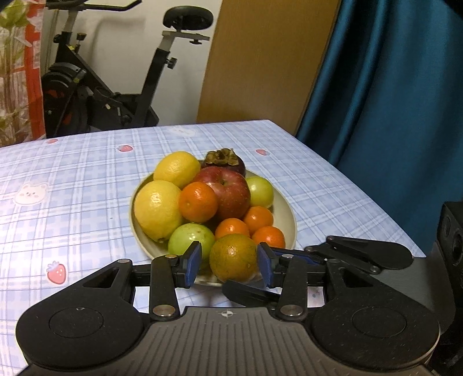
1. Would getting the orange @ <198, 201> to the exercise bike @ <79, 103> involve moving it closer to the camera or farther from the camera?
farther
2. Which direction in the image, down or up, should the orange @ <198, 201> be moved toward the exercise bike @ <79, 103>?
up
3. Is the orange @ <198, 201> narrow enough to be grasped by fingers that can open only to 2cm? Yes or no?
no
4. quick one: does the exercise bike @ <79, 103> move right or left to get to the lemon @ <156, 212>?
right
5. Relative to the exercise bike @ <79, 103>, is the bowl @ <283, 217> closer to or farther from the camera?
closer
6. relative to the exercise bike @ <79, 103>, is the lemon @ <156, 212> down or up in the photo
down
